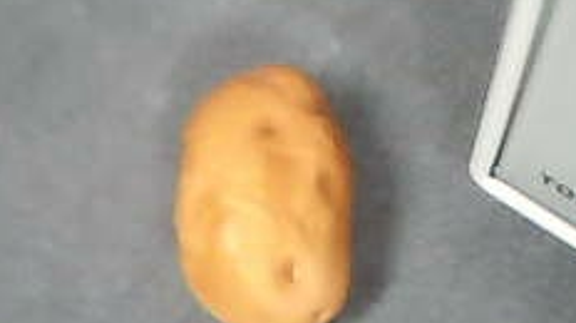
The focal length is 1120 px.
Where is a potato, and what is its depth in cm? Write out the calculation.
Pixel: (266, 162)
Edge pixels: (177, 198), (351, 203)
Apparent size = sqrt((351 - 177)^2 + (203 - 198)^2) = 174 px
True size: about 5.6 cm
Depth = focal length * true size / apparent size = 1120 * 5.6 / 174 = 36.0 cm
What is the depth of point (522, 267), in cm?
38.9
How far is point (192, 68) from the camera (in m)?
0.432
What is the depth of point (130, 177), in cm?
42.1
